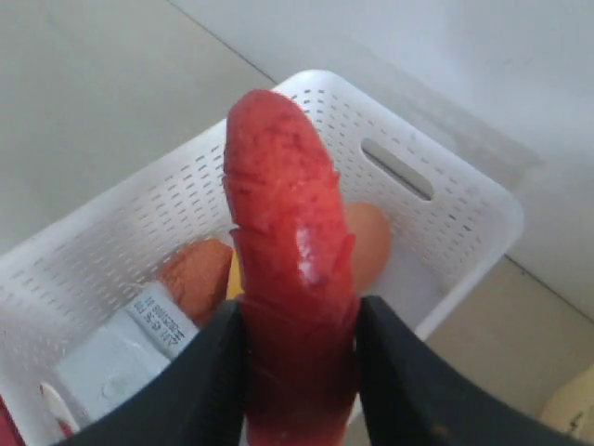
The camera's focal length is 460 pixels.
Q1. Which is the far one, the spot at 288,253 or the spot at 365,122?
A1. the spot at 365,122

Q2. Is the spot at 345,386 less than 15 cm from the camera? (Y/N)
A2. Y

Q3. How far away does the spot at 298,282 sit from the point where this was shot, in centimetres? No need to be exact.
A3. about 9 cm

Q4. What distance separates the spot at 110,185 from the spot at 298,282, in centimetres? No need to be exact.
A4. about 28 cm

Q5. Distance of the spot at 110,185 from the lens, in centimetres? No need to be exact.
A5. about 34 cm

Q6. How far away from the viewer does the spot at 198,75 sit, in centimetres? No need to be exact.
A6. about 41 cm

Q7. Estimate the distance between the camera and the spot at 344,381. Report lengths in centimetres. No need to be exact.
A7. about 8 cm

